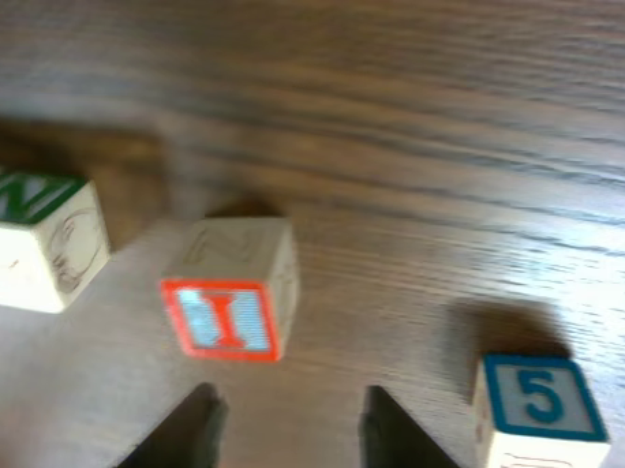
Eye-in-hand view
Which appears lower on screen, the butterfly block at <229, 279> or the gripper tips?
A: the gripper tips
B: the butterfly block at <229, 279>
A
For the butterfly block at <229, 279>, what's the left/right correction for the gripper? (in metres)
Left 0.015 metres
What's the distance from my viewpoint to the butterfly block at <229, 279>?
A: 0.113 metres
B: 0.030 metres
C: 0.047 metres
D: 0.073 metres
A
